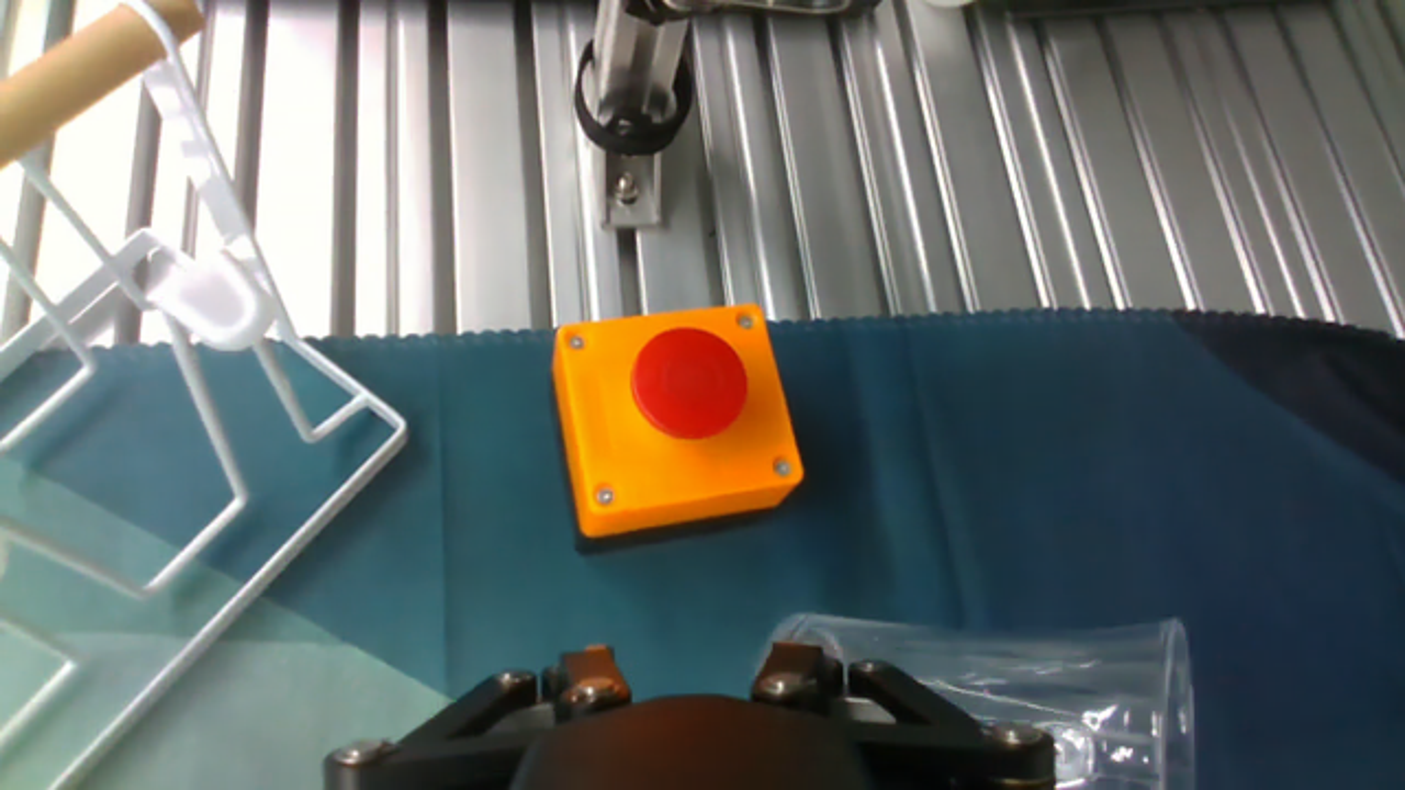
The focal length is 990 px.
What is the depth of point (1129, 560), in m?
0.431
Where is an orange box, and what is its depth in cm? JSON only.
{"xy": [672, 422], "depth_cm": 32.5}
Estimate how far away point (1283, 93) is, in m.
0.557
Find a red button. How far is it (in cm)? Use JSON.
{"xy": [690, 378], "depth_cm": 33.1}
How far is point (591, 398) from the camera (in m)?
0.345
